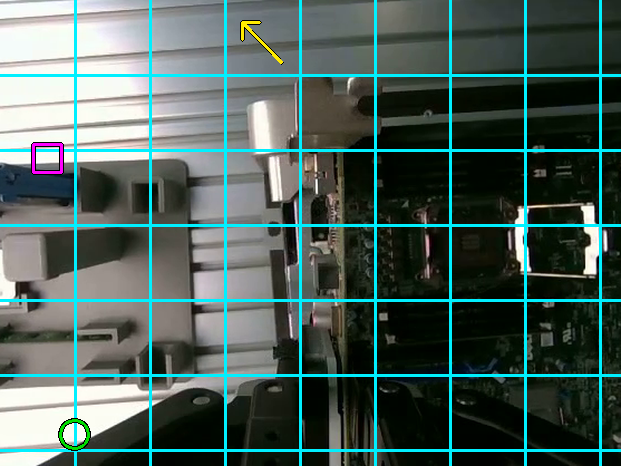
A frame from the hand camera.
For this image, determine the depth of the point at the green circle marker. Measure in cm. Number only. 41.5
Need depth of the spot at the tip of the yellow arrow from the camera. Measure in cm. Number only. 40.0
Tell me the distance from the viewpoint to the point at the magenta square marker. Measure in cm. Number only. 40.0
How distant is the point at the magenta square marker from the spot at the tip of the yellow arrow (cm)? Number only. 22.2
